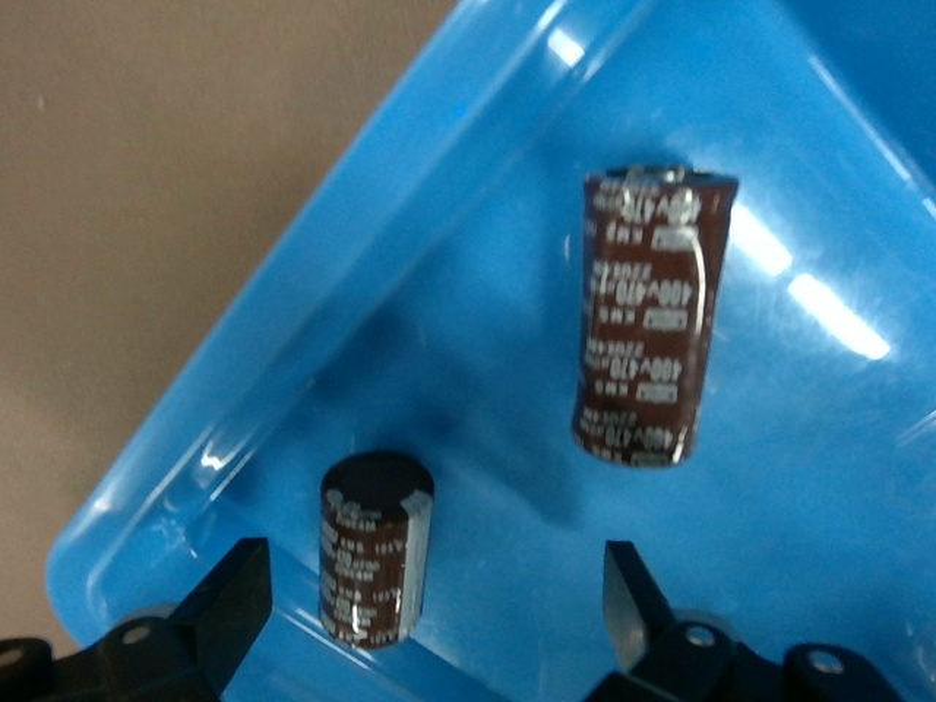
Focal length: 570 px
From the fingertips, the distance to the dark brown cylindrical capacitor seen at column 654, row 220 comes to 0.11 m.
